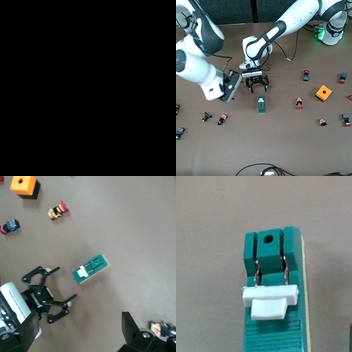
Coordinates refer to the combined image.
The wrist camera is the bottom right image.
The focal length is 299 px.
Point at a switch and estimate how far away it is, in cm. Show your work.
Location: (274, 305)
Endpoints: (244, 304), (306, 300)
Size in the image = sqrt((306 - 244)^2 + (304 - 300)^2) = 62 px
Actual size: about 4.6 cm
Distance = focal length * actual size / size in the image = 299 * 4.6 / 62 = 22.2 cm
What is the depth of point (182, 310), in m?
0.269
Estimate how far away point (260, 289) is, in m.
0.212
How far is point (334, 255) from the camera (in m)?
0.271
